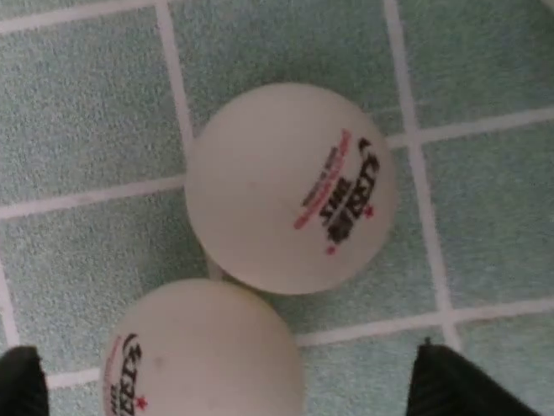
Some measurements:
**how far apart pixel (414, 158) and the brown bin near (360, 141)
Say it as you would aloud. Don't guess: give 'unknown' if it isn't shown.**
unknown

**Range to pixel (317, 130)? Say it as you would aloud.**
Thirteen centimetres

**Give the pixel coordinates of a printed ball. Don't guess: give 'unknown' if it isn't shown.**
(202, 387)

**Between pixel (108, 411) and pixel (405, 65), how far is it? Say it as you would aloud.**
Nine centimetres

